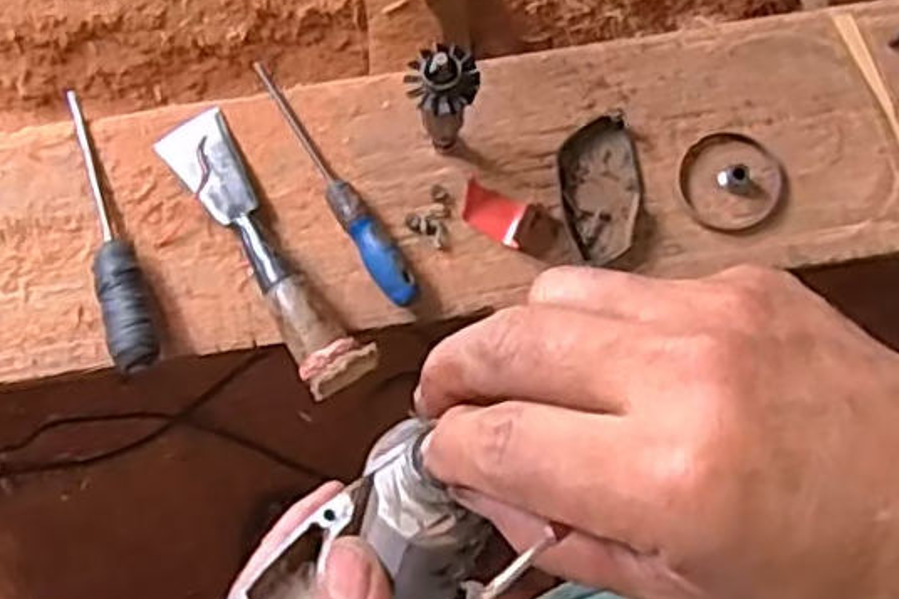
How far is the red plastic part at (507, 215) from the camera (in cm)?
71.3
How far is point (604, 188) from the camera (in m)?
0.721
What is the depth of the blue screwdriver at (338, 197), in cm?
74.2
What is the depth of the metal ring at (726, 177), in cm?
72.5
